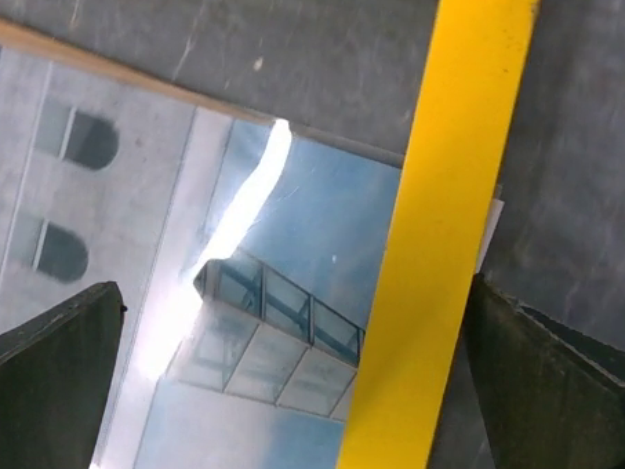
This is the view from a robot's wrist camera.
pixel (432,77)/pixel (273,345) farther from lens: pixel (273,345)
d(pixel (552,355), pixel (483,353)) (cm): 3.6
depth to pixel (552,355) (cm): 9.8
spatial distance pixel (145,151) to pixel (349,229) (cm): 6.8
pixel (483,353)-pixel (145,151) closer to camera: pixel (483,353)
pixel (102,113) camera distance (cm): 18.3
true distance pixel (432,77) to pixel (273,345) (cm): 8.4
depth at pixel (349,229) (cm): 16.1
